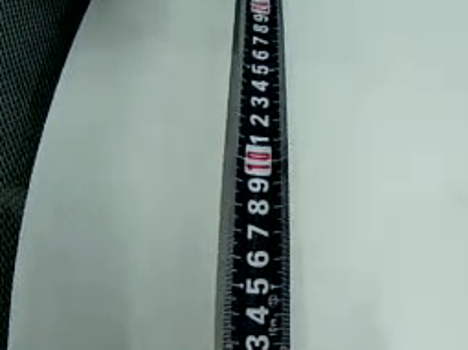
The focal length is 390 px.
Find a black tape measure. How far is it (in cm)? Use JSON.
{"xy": [254, 312], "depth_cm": 13.3}
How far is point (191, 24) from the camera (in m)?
0.201
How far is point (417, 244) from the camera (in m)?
0.148
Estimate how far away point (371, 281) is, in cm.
14.5
